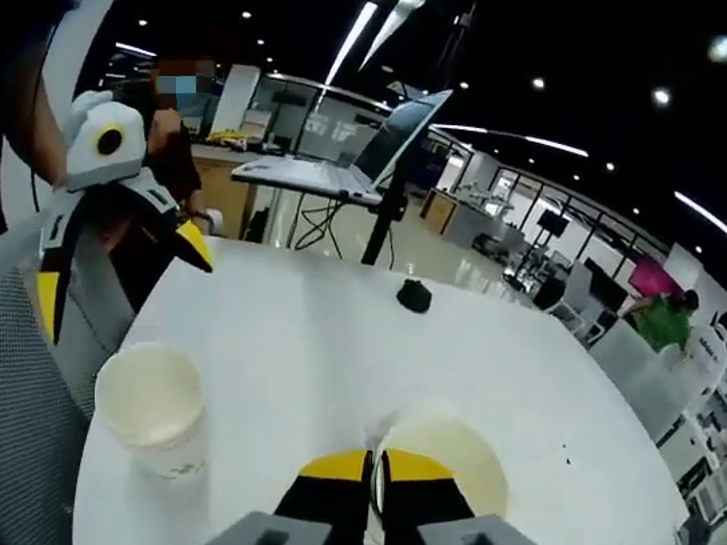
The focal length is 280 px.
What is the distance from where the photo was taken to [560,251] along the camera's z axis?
4272 millimetres

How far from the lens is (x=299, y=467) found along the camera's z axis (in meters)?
0.197

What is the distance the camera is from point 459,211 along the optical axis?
4.663 metres

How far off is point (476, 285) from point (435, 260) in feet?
2.023

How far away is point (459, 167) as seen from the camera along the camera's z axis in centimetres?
562.5

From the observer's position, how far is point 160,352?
0.146m

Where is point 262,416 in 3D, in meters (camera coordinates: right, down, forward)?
(-0.098, 0.133, 0.230)

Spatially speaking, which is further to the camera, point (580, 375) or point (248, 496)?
point (580, 375)

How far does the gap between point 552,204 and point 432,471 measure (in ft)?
19.202

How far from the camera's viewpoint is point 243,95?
15.646 feet

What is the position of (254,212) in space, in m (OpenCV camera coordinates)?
(-0.904, -0.520, 2.194)

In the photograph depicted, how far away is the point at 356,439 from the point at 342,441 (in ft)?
0.055

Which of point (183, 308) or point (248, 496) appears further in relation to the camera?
point (183, 308)

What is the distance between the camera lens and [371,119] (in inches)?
219.59

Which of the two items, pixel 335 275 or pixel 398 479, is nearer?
pixel 398 479

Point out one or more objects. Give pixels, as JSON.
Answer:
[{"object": "lifted cup", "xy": [444, 452]}, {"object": "standing cup", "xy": [155, 408]}]

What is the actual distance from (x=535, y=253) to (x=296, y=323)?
5128 millimetres

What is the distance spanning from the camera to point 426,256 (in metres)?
3.504
